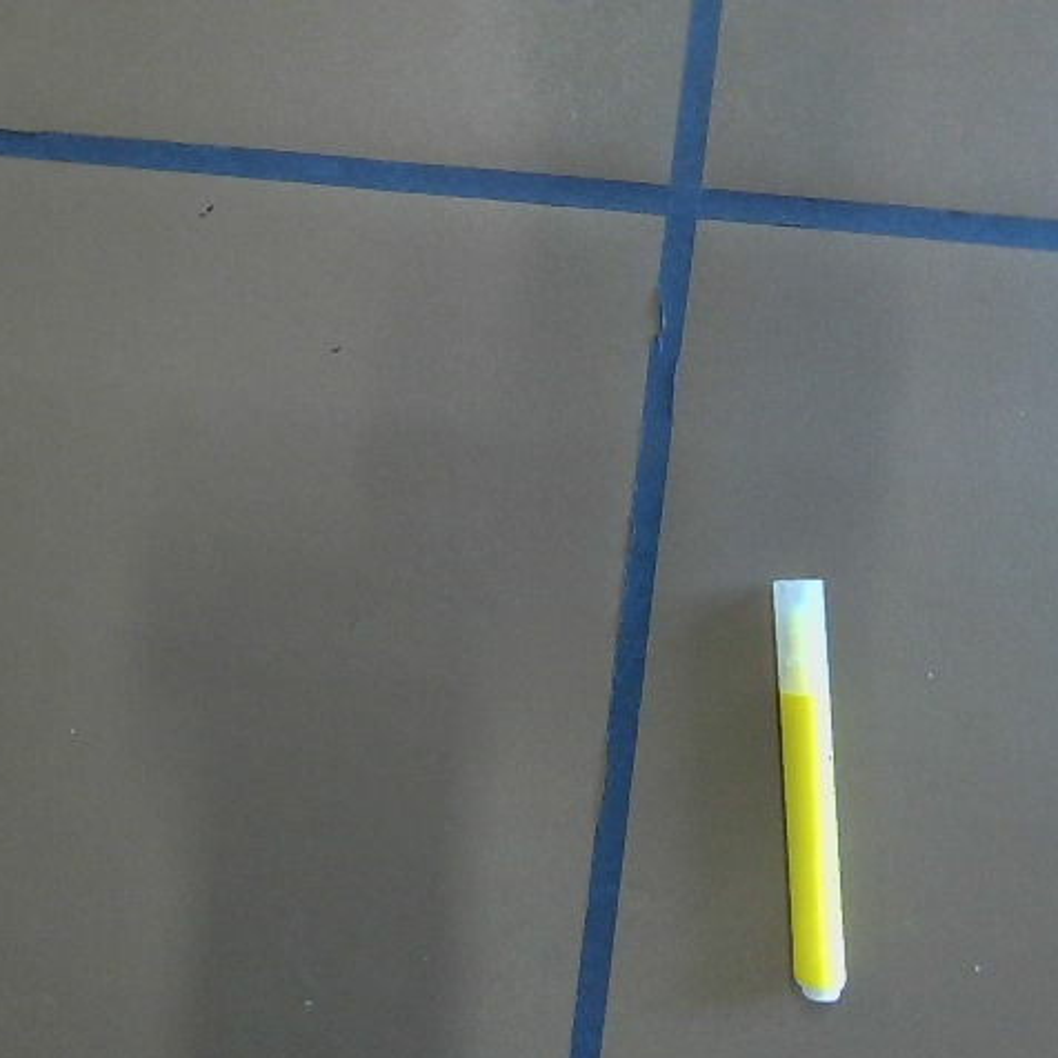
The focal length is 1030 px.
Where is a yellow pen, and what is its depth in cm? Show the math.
Position in the image: (801, 639)
Edges: (797, 582), (821, 1001)
Size in pixels = √((821 - 797)² + (1001 - 582)²) = 420 px
Physical size ≈ 13.4 cm
Distance from the camera = focal length × physical size / size in pixels = 1030 × 13.4 / 420 = 32.9 cm
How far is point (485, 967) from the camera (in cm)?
34.0
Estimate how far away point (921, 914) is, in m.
0.332
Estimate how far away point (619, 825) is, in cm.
33.8
